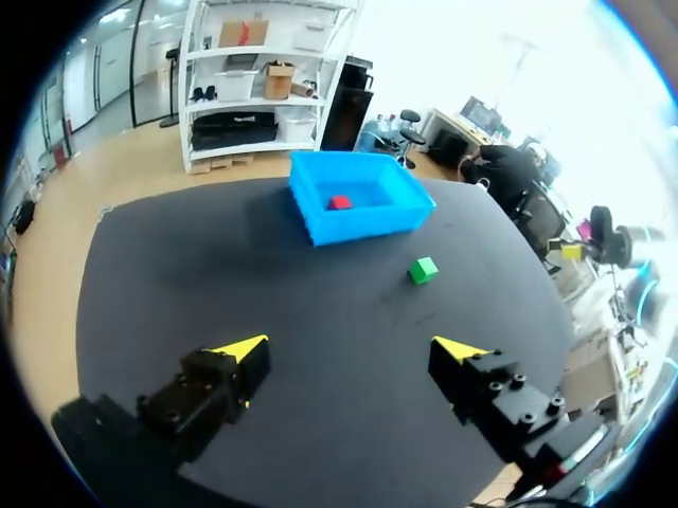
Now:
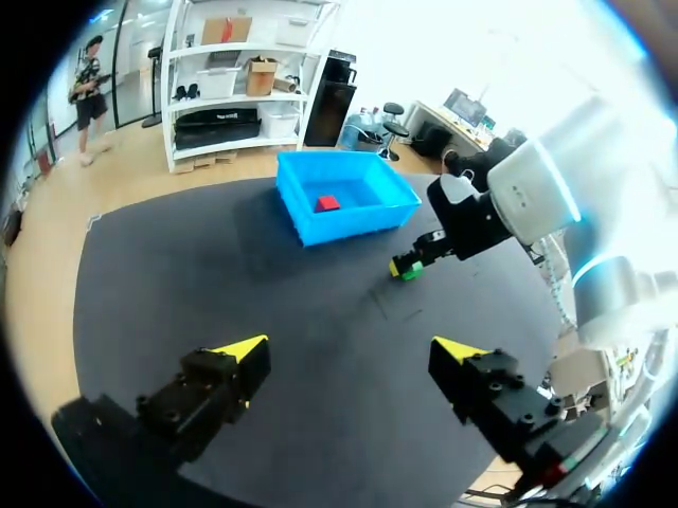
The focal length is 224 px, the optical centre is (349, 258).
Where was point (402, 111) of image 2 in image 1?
[418, 119]
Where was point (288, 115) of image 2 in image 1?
[305, 120]
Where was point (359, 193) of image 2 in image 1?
[373, 194]
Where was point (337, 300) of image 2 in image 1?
[346, 300]
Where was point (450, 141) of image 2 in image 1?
[467, 149]
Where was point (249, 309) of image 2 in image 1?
[255, 305]
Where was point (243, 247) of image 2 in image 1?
[253, 243]
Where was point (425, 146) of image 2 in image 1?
[441, 154]
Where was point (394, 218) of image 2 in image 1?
[408, 220]
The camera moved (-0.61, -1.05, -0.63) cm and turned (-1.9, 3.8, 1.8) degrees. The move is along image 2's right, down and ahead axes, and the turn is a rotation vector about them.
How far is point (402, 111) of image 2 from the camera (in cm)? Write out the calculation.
Match in image 1: (418, 119)
Lens distortion: too large to triangulate
Estimated depth ~ 202.3 cm
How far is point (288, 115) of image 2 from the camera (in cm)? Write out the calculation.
Match in image 1: (305, 120)
Lens distortion: too large to triangulate
Estimated depth ~ 146.7 cm
